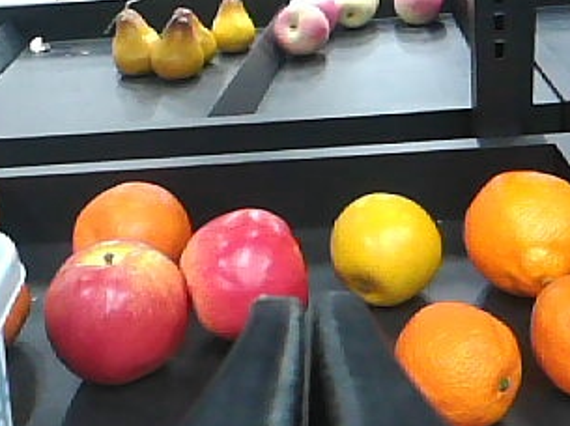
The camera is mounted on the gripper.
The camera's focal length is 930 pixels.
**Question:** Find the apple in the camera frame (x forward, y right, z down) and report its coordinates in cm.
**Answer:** (58.4, -12.6, 10.7)

